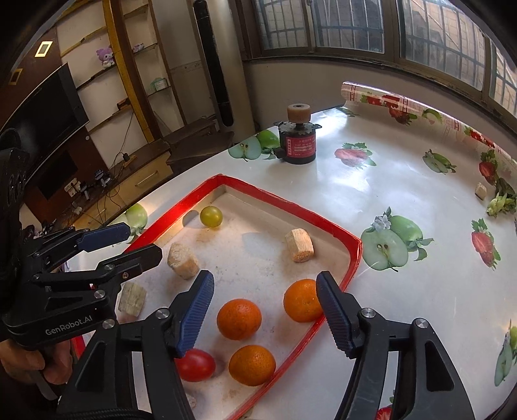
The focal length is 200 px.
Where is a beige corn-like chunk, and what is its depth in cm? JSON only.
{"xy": [133, 293], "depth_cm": 16.1}
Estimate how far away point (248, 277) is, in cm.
18.8
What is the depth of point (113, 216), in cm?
137.2
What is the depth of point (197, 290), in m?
0.092
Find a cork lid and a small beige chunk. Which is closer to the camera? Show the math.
Cork lid: pixel (299, 112), depth: about 24.2 cm
Small beige chunk: pixel (299, 239), depth: about 18.0 cm
Comparison: 18.0 < 24.2
Answer: small beige chunk
